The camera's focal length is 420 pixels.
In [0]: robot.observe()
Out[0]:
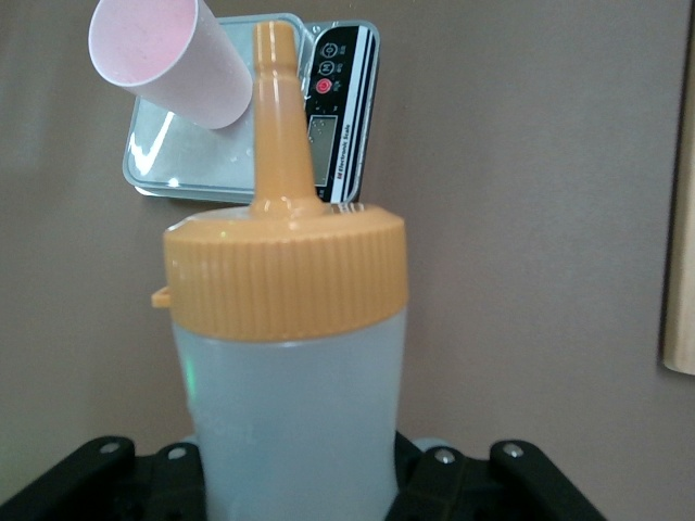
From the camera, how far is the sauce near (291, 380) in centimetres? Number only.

7.3

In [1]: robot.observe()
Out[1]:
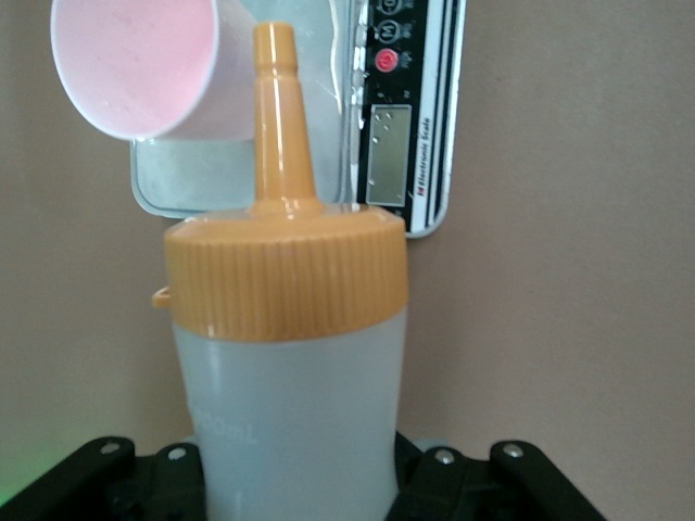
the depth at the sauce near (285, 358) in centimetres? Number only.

7.1

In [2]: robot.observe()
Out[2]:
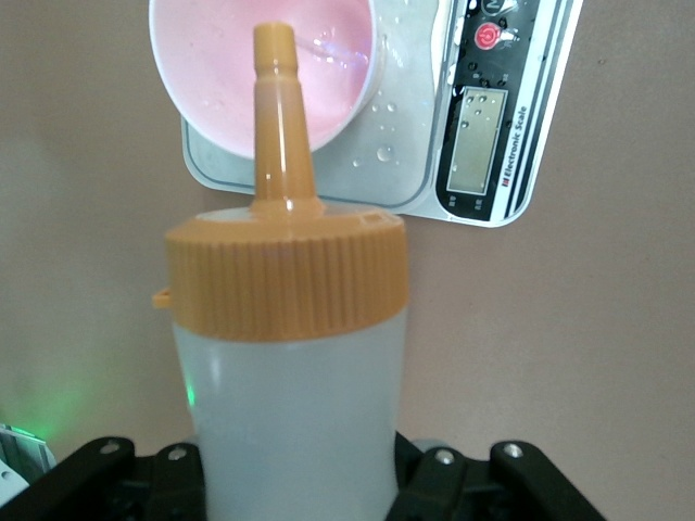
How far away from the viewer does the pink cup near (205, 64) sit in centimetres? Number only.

15.8

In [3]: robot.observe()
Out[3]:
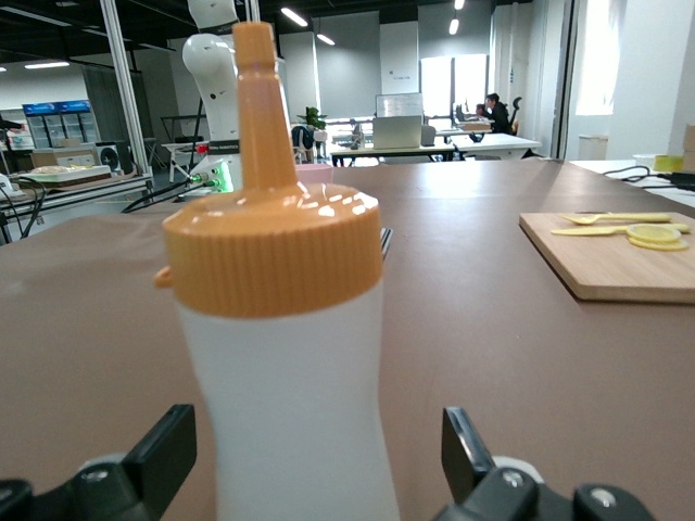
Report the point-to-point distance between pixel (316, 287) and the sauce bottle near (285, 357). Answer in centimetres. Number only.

1.8

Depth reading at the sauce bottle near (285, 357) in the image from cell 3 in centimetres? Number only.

9.7

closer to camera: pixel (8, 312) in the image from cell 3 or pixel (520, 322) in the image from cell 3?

pixel (520, 322) in the image from cell 3

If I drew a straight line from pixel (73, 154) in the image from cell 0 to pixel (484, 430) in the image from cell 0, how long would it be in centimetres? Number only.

44.4

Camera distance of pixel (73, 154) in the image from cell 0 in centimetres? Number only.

41.2

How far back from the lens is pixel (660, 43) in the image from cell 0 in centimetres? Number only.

27.3

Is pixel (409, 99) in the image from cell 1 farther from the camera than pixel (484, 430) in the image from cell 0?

No.

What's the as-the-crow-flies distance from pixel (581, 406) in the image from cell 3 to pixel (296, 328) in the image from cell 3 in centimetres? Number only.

23.8

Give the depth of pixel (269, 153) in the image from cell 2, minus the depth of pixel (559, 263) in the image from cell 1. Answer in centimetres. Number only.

-10.8

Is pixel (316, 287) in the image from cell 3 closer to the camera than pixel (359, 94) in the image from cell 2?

Yes.

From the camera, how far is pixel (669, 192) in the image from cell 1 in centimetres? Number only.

21.4

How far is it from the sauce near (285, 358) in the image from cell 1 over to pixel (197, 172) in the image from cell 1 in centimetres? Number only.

21.3

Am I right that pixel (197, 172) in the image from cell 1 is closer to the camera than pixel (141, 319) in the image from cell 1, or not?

Yes.

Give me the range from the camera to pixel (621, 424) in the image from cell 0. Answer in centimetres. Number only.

25.3

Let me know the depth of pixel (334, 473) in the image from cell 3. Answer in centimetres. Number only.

11.6

